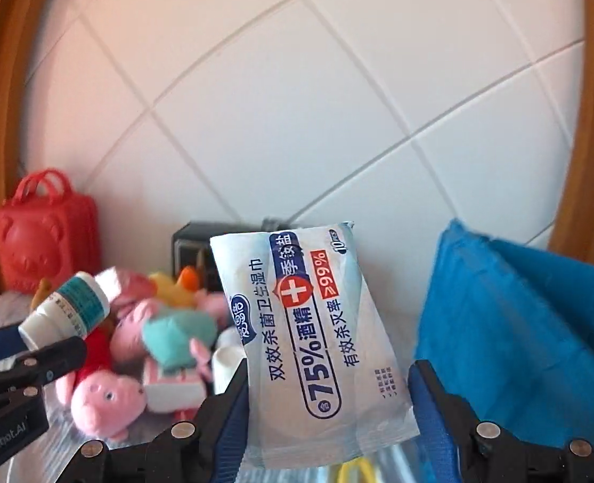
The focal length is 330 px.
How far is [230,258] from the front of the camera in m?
0.13

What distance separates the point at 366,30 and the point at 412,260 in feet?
1.79

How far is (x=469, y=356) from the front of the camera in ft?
0.88

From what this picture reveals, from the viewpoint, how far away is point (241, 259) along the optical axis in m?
0.13

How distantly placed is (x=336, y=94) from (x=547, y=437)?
67.6cm

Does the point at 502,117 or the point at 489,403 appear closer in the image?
the point at 489,403

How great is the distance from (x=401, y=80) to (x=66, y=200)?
0.77m

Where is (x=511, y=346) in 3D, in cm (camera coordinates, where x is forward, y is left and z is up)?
(19.8, -15.9, -7.6)

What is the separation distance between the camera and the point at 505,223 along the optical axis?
711mm

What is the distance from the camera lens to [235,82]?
2.103ft

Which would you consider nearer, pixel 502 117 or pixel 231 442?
pixel 231 442

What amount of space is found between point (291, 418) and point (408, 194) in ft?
2.24

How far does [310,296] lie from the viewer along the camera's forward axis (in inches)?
4.68

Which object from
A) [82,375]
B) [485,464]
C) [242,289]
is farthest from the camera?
[82,375]

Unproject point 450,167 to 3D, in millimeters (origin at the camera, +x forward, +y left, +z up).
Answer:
(680, -343, 176)

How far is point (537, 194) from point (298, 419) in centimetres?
87.9

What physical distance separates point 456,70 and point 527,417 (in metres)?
0.72

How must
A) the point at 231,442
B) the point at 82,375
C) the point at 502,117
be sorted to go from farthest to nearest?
the point at 502,117
the point at 82,375
the point at 231,442

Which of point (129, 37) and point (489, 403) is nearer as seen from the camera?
point (489, 403)

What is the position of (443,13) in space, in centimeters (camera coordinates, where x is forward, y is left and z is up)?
(57.0, -31.0, 54.0)

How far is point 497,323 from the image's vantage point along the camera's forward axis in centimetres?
23.2

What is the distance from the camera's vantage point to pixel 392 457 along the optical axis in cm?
35.3

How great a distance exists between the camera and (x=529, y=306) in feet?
0.67
